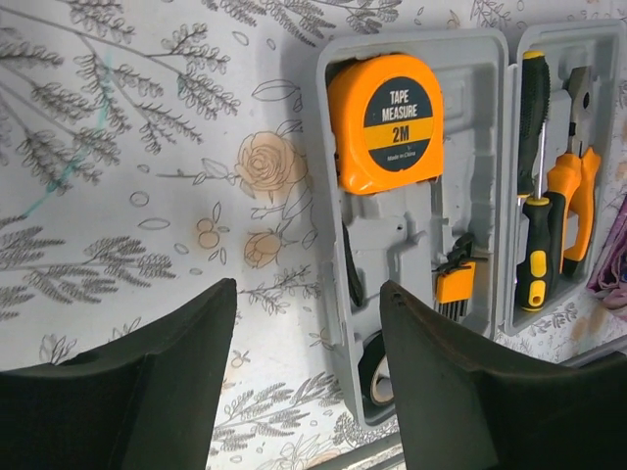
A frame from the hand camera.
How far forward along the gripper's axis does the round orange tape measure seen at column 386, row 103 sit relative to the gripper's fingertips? 6.5 cm
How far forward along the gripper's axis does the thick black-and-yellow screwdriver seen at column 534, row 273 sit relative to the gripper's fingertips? 7.0 cm
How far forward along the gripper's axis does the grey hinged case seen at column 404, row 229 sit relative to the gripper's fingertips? 5.4 cm
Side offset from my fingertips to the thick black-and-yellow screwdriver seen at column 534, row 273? right by 15.8 cm
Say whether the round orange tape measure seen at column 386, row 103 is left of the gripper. no
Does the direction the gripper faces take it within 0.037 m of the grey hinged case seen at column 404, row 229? no
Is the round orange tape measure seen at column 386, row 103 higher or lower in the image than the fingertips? higher
